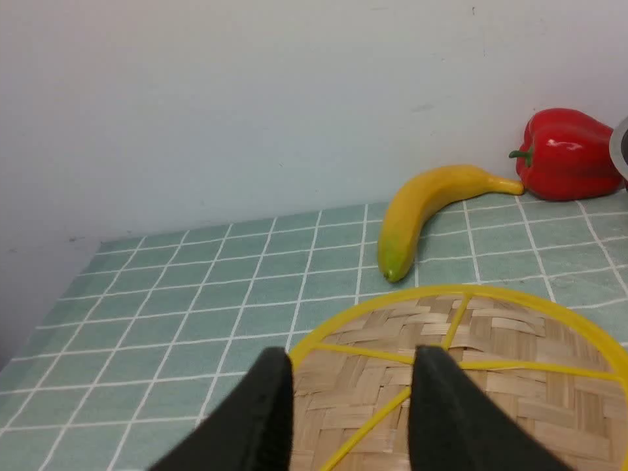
The image puts the lid at (492, 366) at a depth of 32.4 cm.
The estimated distance from the lid at (492, 366) to the spot at (255, 430) is 26.8 cm.
The image puts the spot at (255, 430) at a depth of 8.3 cm.
In this image, the depth of the spot at (161, 366) is roughly 44.0 cm.
From the camera's viewpoint, the farther of the spot at (232, 439) and the spot at (58, 314) is the spot at (58, 314).
The spot at (226, 388) has a depth from the camera of 40.2 cm.
